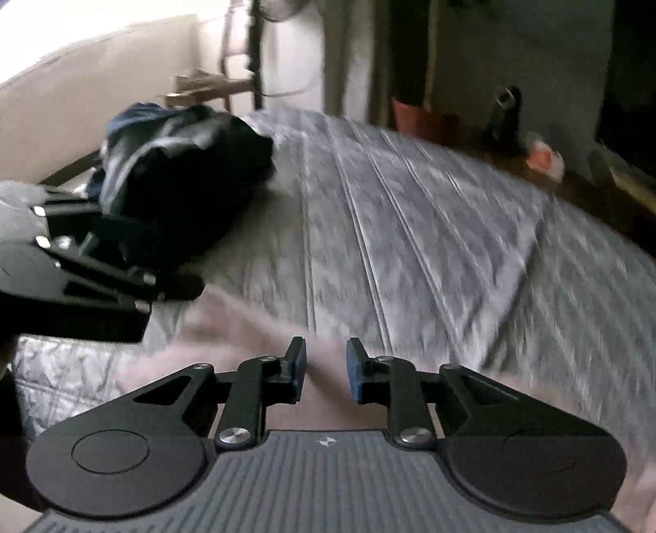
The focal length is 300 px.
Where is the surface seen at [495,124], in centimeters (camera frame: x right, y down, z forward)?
(63.2, -56.0, 91.8)

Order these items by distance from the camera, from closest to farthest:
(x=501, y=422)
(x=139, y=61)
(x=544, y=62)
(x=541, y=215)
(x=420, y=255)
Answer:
(x=501, y=422), (x=420, y=255), (x=541, y=215), (x=544, y=62), (x=139, y=61)

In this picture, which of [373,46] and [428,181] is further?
[373,46]

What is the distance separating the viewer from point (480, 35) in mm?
845

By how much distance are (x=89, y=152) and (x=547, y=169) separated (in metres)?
2.84

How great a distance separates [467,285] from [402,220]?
106 millimetres

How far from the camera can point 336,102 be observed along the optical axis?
3.818 ft

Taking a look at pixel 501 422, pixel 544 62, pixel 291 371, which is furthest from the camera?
pixel 544 62

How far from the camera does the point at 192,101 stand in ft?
3.63

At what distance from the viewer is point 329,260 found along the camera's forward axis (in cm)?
26.8

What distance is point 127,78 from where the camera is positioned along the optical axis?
1.64 meters

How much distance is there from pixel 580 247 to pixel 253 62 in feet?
3.88

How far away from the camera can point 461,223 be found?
1.034 ft

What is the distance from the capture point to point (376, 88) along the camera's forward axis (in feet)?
3.46

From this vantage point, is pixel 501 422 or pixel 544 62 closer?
pixel 501 422

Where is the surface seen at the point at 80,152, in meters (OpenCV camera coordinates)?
(-1.915, -0.963, 1.684)

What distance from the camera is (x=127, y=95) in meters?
1.72

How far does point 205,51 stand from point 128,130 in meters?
2.30

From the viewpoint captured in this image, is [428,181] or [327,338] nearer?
[327,338]

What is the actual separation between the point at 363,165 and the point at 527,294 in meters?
0.28

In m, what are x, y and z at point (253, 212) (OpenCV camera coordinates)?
(-0.078, -0.068, 0.325)

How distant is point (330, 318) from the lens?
0.727 ft

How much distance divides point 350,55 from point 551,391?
1289 millimetres
